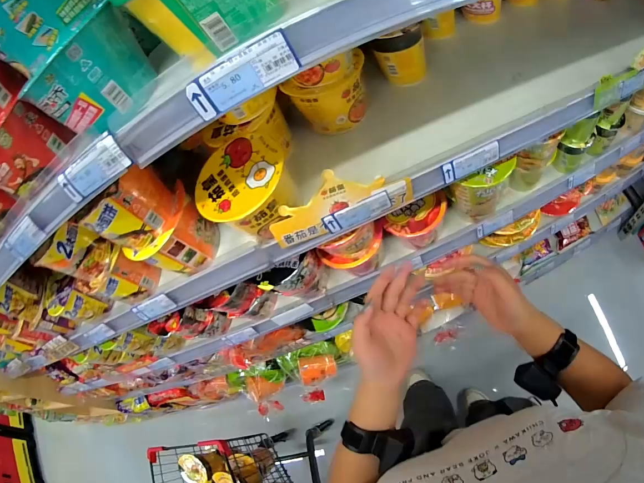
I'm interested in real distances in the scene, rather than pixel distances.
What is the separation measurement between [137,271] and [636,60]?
3.032 feet

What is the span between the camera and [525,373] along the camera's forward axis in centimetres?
34.4

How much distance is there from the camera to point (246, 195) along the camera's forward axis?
41.3cm

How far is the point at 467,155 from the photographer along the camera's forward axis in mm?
431

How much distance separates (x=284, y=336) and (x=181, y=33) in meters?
0.81

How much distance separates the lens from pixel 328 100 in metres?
0.46

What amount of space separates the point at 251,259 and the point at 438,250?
393 millimetres

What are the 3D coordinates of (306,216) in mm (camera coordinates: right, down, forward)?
(-20, -33, 453)

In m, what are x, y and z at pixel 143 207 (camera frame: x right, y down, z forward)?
(-0.228, -0.038, 0.393)

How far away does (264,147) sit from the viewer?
43.4 cm

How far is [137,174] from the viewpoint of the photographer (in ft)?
1.25

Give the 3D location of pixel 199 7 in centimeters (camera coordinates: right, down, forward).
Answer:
(-9.7, -17.1, 20.0)

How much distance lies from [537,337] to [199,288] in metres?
0.51

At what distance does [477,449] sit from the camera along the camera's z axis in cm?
24.9

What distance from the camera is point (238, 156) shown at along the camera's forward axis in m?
0.45

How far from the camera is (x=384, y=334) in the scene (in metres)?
0.40
